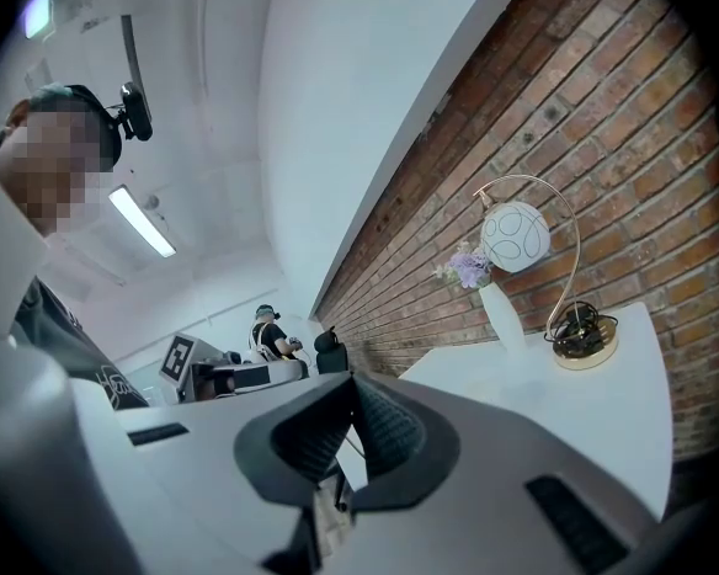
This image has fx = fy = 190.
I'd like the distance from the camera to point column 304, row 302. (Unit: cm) 245 cm
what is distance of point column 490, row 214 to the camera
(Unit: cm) 30 cm
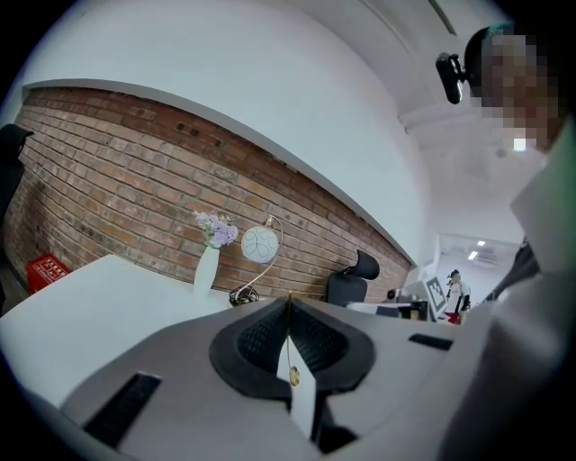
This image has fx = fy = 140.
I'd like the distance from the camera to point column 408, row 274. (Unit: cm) 191 cm
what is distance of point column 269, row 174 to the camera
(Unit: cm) 63 cm
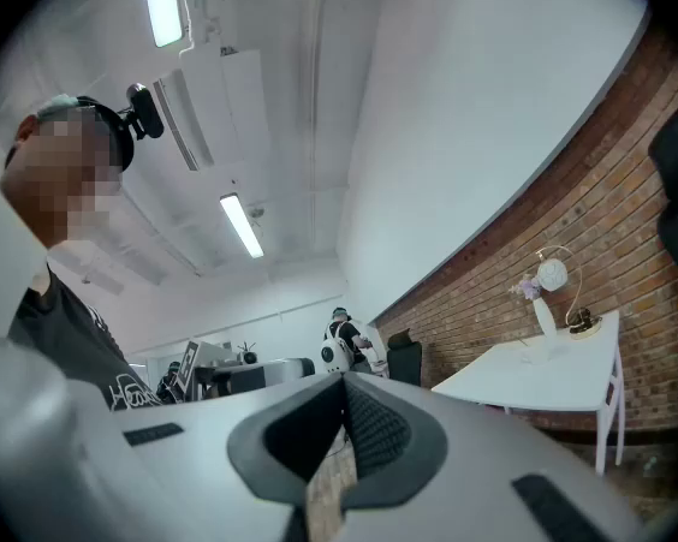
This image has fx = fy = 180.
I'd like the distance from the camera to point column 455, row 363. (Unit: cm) 137 cm
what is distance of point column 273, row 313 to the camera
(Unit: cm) 330 cm
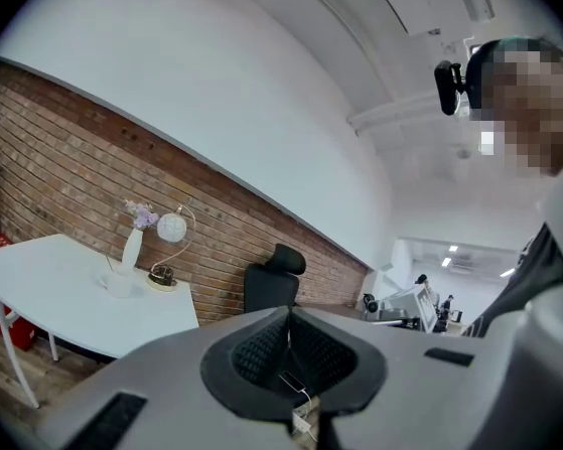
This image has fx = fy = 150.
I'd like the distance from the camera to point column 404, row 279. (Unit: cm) 431 cm
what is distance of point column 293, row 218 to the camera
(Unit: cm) 128 cm
